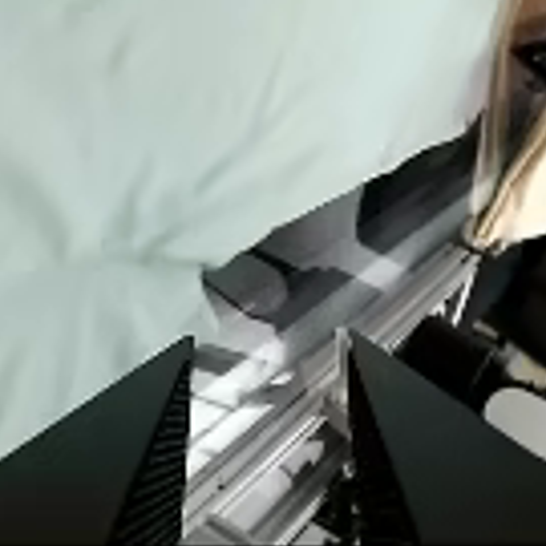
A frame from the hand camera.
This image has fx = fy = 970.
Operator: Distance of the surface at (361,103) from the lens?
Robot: Roughly 62.9 centimetres from the viewpoint.
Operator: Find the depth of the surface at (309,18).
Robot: I'd estimate 51.0 centimetres.
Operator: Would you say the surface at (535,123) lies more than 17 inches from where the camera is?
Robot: Yes.
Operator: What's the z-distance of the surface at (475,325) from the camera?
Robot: It's 124.1 centimetres away.
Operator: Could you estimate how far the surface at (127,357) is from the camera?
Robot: Roughly 46.3 centimetres.
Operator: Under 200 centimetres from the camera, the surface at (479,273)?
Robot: Yes.
